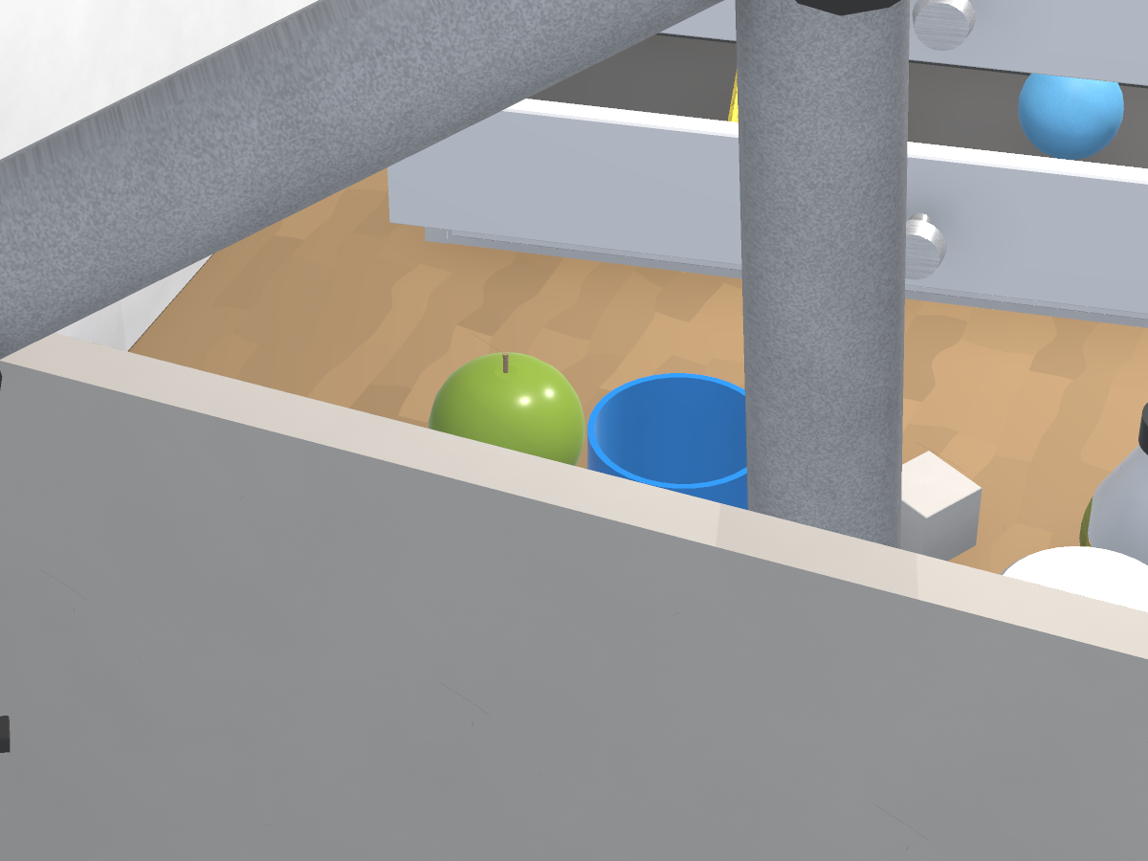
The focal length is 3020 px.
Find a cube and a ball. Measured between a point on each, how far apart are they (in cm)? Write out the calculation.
Cube: pixel (938, 508), depth: about 135.0 cm
Ball: pixel (1070, 115), depth: about 142.2 cm
Offset across the image: about 19.6 cm
Depth offset = 142.2 - 135.0 = 7.2 cm
Straight-line distance = sqrt(offset across the image^2 + depth offset^2) = sqrt(19.6^2 + 7.2^2) = 20.9 cm
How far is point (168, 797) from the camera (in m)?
1.081
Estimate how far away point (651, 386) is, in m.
1.299
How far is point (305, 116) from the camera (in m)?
0.875
